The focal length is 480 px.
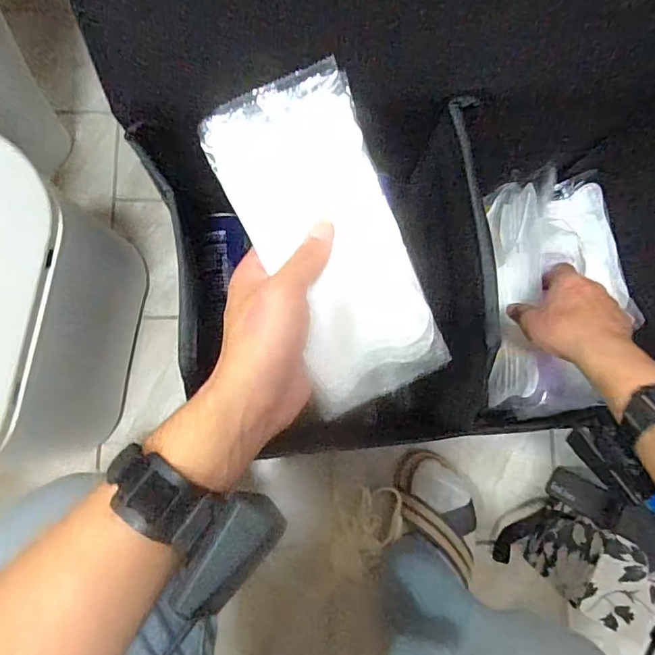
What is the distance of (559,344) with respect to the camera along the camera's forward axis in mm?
424

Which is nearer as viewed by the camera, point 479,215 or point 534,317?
point 479,215

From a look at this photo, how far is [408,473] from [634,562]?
0.252 metres

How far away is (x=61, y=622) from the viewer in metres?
0.243

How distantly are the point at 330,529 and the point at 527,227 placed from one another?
0.446 metres

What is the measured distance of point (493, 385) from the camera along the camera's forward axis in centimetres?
58.3

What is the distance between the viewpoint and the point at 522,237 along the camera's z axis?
57.0 cm

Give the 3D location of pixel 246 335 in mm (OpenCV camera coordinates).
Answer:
(-47, 5, 279)

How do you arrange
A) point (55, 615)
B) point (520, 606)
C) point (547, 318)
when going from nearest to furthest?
point (55, 615), point (547, 318), point (520, 606)

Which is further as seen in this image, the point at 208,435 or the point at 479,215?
the point at 479,215

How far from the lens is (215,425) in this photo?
27.1 centimetres

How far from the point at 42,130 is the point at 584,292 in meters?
0.651

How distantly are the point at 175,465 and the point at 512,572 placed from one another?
0.547 metres

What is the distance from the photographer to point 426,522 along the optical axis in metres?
0.590

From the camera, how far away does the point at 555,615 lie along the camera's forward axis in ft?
1.970

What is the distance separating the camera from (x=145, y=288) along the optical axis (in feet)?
2.094

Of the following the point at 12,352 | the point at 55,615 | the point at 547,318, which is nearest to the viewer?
the point at 55,615

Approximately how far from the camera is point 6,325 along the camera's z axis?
1.269ft

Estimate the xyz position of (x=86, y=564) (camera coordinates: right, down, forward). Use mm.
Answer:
(-127, 125, 252)

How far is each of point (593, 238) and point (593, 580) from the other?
395mm

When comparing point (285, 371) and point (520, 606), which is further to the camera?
point (520, 606)

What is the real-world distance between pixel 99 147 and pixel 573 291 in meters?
0.625

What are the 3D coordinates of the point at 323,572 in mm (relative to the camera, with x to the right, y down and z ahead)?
(-6, 315, 615)
